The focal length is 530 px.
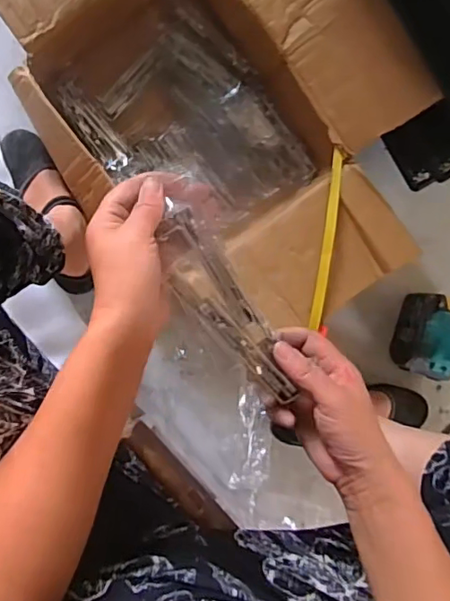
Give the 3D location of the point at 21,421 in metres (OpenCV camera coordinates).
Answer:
(-0.145, 0.084, 0.361)

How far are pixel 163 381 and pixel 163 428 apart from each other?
0.068 meters

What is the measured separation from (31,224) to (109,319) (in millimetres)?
207

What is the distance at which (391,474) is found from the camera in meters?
0.433

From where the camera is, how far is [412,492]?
0.434 metres

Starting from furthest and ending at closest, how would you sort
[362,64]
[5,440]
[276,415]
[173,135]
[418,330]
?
[418,330] → [173,135] → [362,64] → [276,415] → [5,440]

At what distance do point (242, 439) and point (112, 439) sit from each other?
472 millimetres

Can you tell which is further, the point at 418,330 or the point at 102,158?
the point at 418,330

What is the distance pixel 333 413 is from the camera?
1.419 feet

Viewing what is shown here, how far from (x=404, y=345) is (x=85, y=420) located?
0.666m

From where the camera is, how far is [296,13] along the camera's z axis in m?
0.679

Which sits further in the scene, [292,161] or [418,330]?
[418,330]

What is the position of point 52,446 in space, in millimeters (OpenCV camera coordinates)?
(-114, 94, 339)

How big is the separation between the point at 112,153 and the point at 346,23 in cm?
34.4

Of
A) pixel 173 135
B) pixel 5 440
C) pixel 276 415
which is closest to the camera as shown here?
pixel 5 440

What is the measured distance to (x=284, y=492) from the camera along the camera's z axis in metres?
0.868

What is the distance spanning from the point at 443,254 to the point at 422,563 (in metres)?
0.656

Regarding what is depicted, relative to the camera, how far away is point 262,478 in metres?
0.853

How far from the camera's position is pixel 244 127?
775mm

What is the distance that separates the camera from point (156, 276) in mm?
367

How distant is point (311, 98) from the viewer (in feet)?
2.340

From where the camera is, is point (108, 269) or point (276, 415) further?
point (276, 415)

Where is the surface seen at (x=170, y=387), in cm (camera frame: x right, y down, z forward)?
(-9.0, 12.9, 82.4)
